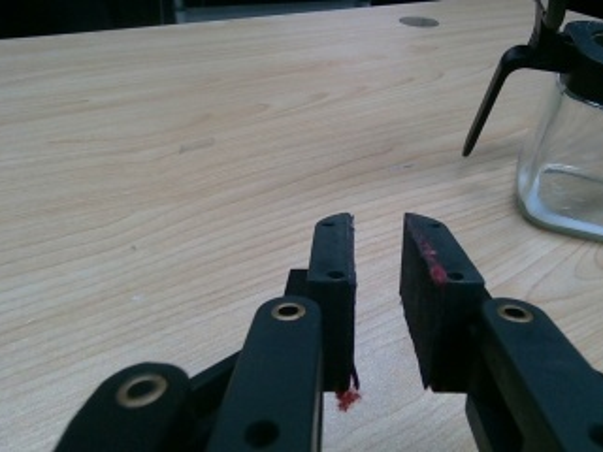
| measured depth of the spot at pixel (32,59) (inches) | 15 |
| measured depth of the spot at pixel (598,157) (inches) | 7 |
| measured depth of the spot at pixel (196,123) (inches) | 11 |
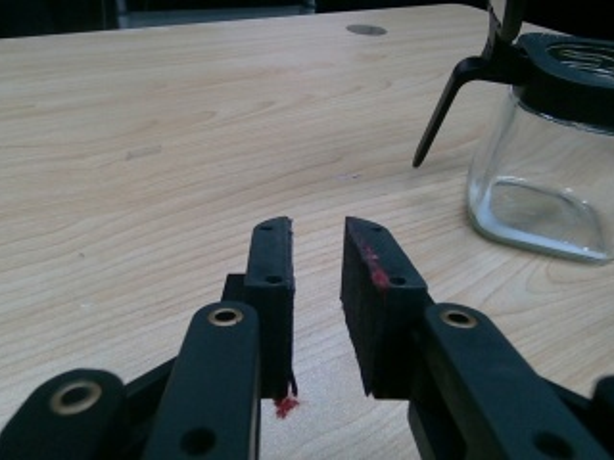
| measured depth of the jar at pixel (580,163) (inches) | 7 |
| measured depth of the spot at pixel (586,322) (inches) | 7 |
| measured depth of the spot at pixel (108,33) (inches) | 17 |
